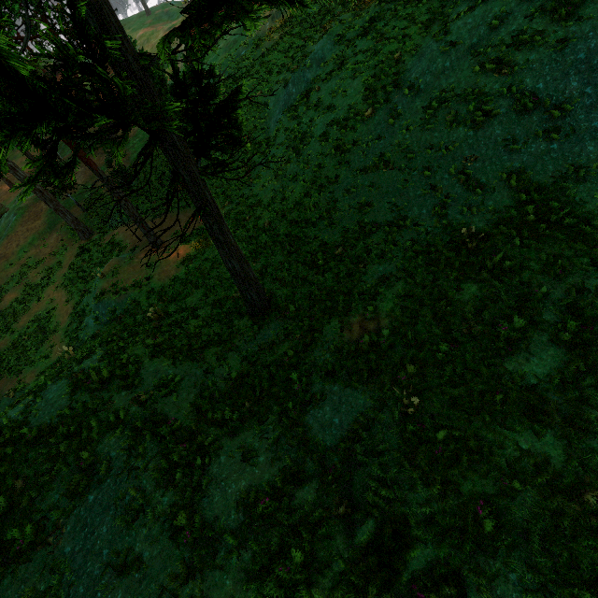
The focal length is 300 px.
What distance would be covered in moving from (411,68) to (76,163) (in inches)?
584

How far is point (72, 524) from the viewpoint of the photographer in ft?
21.0

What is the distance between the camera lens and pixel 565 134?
905cm

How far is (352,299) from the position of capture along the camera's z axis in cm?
1066

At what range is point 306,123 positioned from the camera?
59.4 ft

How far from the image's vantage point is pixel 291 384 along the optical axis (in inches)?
359

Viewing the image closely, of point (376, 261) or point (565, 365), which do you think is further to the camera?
point (376, 261)

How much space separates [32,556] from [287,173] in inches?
703

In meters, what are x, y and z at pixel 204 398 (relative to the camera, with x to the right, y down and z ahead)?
(-2.86, 3.01, 9.03)

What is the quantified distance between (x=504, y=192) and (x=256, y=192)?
44.9 ft

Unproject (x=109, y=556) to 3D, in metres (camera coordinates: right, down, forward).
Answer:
(-3.72, 5.05, 5.87)

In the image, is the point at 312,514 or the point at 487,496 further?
the point at 312,514

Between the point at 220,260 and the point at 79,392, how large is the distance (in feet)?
30.0

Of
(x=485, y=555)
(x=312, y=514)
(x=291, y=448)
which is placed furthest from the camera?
(x=291, y=448)

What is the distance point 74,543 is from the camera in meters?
6.16

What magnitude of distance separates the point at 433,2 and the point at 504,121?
389 inches

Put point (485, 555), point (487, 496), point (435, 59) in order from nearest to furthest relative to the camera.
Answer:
point (485, 555), point (487, 496), point (435, 59)

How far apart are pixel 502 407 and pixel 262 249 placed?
12.1m

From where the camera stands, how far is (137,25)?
5475 centimetres

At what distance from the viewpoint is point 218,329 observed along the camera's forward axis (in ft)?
40.4

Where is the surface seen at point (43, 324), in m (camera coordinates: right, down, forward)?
(-19.32, 1.94, 22.61)

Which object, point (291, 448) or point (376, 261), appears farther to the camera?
point (376, 261)

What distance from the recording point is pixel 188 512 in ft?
19.8
